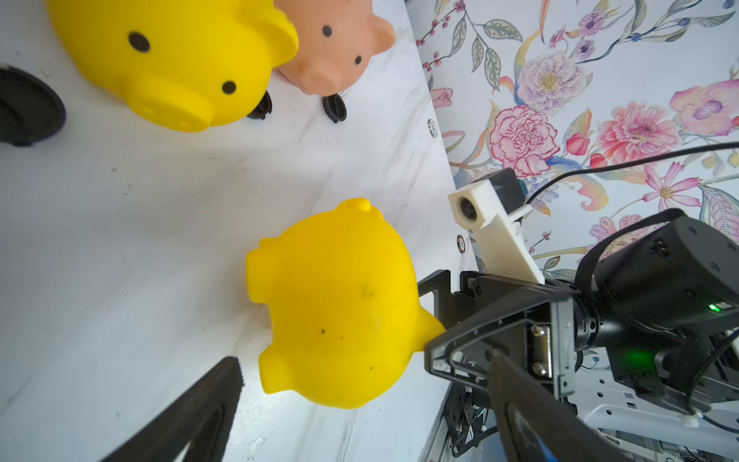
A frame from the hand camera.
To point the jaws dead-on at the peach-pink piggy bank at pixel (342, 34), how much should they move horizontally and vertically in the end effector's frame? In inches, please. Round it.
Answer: 1 in left, then 5 in up
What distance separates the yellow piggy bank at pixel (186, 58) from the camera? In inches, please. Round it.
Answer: approximately 5 in
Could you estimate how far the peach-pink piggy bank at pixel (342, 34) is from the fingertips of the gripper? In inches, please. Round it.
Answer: approximately 9 in
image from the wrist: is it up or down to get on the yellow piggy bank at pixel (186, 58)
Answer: up
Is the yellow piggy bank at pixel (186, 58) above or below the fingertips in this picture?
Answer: above
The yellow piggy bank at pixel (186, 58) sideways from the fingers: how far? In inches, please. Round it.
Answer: 3 in left
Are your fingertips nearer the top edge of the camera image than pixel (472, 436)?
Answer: yes
